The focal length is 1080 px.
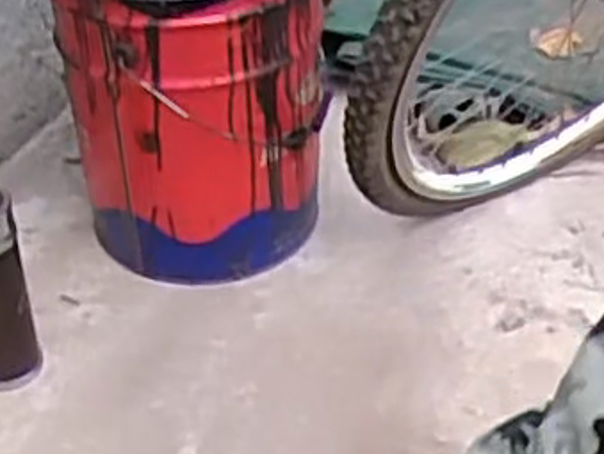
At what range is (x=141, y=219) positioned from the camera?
3.754 feet

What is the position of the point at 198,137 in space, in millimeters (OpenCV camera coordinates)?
(-103, -89, 1072)

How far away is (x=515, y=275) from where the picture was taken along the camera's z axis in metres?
1.25

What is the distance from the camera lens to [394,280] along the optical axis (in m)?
1.23

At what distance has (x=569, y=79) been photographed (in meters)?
1.49

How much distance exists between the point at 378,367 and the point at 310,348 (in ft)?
0.24

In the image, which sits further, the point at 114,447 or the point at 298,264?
the point at 298,264

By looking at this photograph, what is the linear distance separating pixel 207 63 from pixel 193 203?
0.19m

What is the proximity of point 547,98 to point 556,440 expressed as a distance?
1.07 metres

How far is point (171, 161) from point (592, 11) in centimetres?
49.8

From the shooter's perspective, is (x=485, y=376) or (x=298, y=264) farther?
(x=298, y=264)

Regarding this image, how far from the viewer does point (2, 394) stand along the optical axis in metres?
1.07

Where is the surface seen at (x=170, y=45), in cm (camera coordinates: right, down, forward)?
(-12.3, -16.9, 100.1)

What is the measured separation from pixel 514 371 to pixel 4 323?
0.51m

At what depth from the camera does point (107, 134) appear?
1105 millimetres

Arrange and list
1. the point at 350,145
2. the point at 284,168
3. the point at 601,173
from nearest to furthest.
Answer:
the point at 350,145 → the point at 284,168 → the point at 601,173

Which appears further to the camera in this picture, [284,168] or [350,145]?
[284,168]

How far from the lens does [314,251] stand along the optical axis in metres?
1.26

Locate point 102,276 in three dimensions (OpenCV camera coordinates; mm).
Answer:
(-227, 57, 1218)

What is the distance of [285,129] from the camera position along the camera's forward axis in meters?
1.15

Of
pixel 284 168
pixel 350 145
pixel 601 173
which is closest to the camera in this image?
pixel 350 145

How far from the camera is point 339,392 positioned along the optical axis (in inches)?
43.07

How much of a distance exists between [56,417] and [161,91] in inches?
13.29
